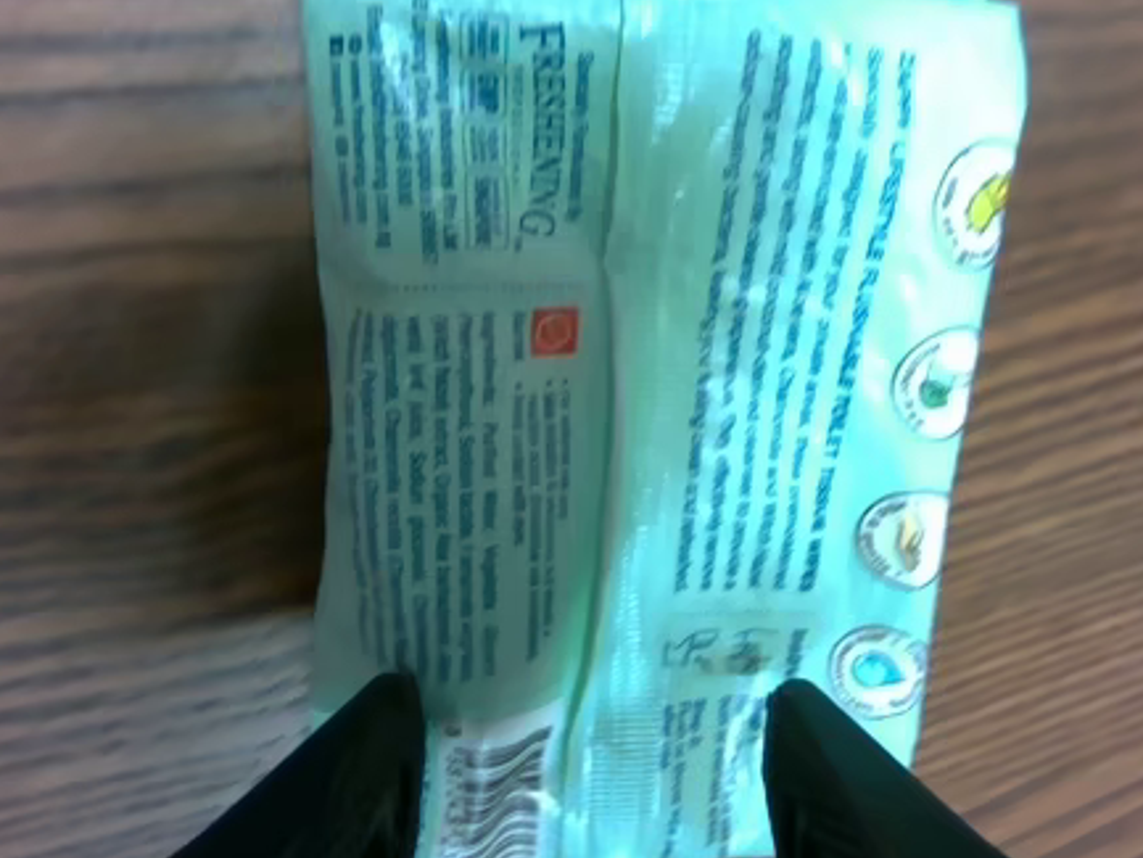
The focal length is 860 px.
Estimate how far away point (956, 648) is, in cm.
13.8
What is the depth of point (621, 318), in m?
0.095
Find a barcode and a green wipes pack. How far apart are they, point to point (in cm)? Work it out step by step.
Barcode: at (494, 777), depth ≈ 10.1 cm
Green wipes pack: at (666, 143), depth ≈ 9.1 cm
Offset across the image ≈ 7.4 cm
Depth offset = 10.1 - 9.1 = 1.0 cm
Total distance = sqrt(offset across the image^2 + depth offset^2) = sqrt(7.4^2 + 1.0^2) = 7.5 cm
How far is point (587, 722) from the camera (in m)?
0.103
